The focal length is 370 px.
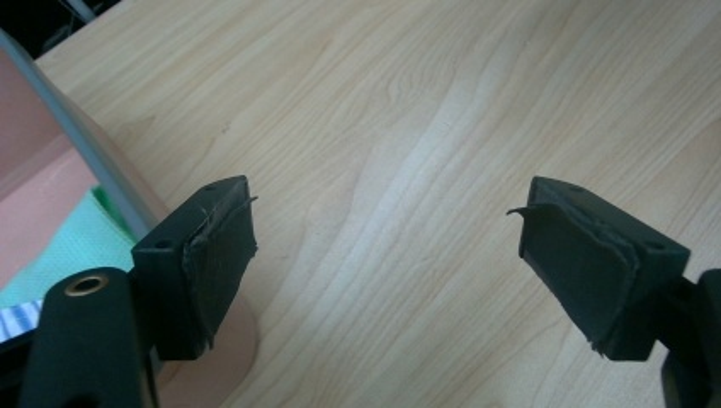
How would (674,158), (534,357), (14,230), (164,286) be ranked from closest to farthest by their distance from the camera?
1. (164,286)
2. (534,357)
3. (674,158)
4. (14,230)

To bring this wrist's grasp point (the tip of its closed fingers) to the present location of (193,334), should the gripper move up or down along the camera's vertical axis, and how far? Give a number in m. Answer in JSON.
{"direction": "down", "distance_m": 0.023}

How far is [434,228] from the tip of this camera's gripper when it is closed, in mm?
87

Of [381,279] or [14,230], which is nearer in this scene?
[381,279]

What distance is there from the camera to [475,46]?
24.7 centimetres

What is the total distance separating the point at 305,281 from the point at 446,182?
9.3 cm

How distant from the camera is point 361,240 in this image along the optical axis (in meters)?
0.198

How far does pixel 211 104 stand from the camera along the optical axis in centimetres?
27.4

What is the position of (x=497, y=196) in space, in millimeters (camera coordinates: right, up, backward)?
(72, 4, -194)

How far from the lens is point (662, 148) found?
18.8cm

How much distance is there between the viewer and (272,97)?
26.3 cm

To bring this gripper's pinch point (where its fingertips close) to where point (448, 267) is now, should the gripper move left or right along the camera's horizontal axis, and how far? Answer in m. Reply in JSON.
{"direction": "right", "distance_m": 0.033}

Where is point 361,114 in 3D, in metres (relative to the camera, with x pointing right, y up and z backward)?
(0.000, 0.058, -0.239)

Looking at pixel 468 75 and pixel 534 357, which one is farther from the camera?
pixel 468 75

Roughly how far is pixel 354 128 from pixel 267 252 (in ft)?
0.307

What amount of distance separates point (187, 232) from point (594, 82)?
0.773ft

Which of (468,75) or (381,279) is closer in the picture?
(381,279)

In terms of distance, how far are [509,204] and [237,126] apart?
0.184m

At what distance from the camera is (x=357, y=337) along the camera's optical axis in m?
0.176

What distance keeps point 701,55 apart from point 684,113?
0.045 meters

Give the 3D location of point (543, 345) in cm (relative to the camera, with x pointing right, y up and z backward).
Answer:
(7.9, -6.1, -15.9)

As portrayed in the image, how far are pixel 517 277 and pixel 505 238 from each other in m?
0.020

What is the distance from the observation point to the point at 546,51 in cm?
23.3

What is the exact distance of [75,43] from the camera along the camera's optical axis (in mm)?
357

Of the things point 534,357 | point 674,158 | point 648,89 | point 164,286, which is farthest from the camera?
point 648,89

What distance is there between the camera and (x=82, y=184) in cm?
25.6

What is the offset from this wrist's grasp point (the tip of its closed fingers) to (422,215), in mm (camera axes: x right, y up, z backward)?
(23, -4, -86)
